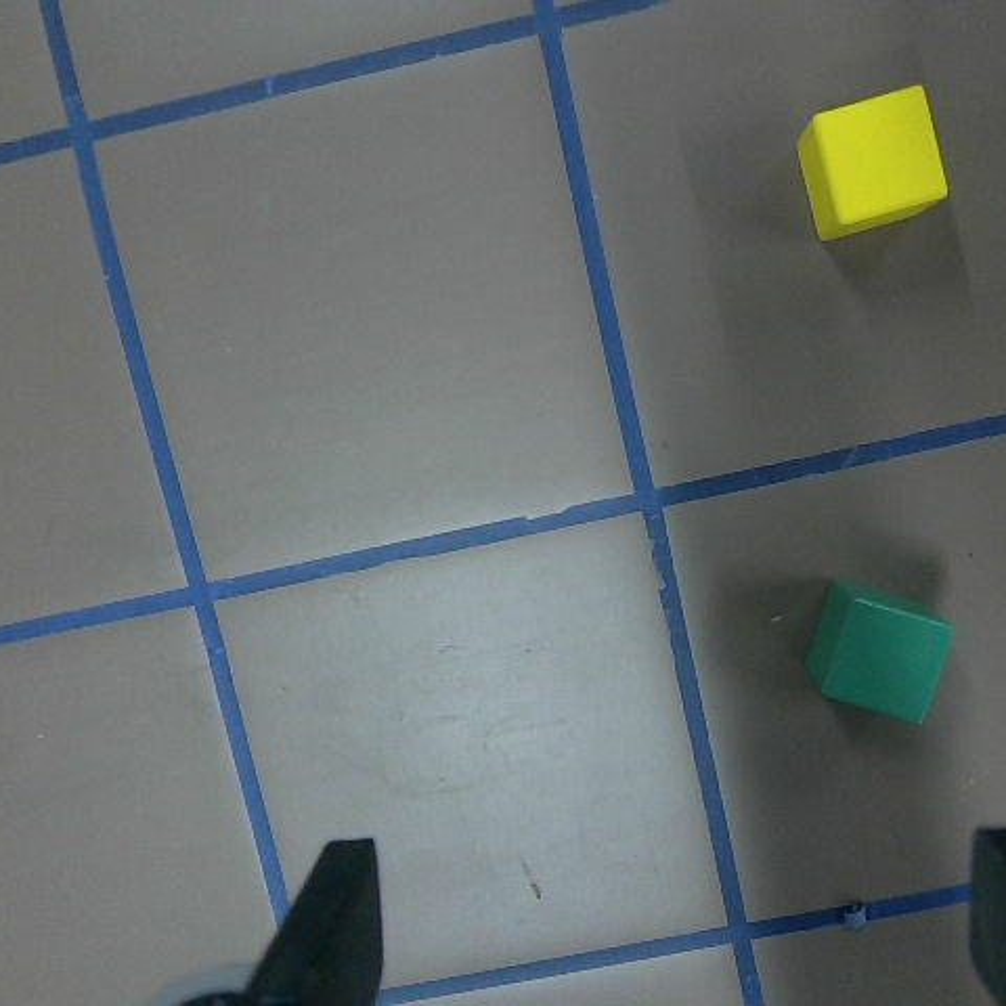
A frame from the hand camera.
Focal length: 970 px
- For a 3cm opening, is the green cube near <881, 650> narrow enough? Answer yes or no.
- No.
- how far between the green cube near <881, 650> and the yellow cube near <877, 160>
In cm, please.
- Around 22.2cm.
